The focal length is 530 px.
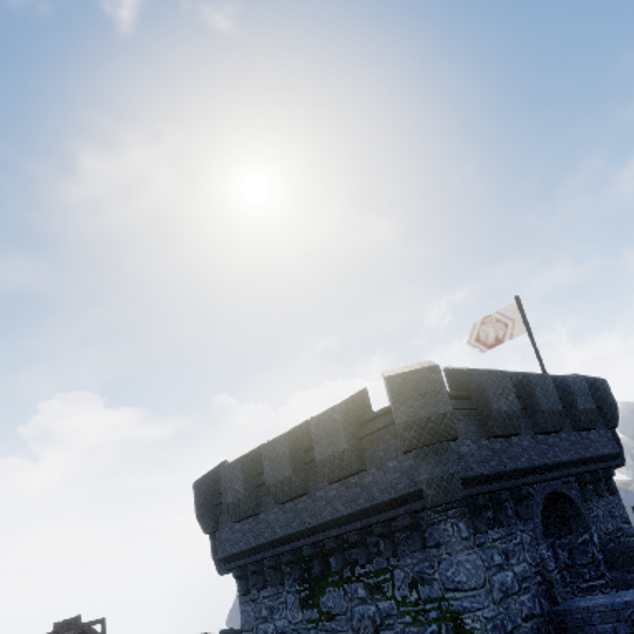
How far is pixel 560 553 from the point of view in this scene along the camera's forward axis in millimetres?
16149

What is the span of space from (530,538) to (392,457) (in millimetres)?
4513

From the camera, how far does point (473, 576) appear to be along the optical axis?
11.9 meters

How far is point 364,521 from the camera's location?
13.8 metres

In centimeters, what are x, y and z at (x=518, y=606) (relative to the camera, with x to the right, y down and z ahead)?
(485, 694, 1226)

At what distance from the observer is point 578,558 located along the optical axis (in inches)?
617

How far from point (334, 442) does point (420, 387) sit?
298 cm

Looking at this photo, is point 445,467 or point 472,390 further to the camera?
point 472,390

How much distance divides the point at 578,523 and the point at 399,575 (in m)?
6.60

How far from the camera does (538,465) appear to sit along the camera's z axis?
569 inches

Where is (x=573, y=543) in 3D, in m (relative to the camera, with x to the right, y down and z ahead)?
(8.07, 7.17, 15.84)

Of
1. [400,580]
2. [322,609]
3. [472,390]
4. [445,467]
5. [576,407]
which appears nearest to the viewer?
[445,467]

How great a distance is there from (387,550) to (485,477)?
121 inches

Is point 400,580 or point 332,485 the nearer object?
point 400,580

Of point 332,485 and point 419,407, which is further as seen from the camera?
point 332,485

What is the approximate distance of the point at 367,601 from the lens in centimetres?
1392

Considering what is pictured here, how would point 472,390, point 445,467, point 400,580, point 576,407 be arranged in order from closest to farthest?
point 445,467, point 400,580, point 472,390, point 576,407

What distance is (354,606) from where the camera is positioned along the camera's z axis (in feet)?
46.8

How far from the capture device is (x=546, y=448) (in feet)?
49.8

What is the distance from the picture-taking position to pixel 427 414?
488 inches

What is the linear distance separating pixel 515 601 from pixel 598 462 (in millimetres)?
7014

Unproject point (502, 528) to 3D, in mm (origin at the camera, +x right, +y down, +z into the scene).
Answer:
(4771, 5450, 13146)

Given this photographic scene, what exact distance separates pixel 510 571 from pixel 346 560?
4.43 m
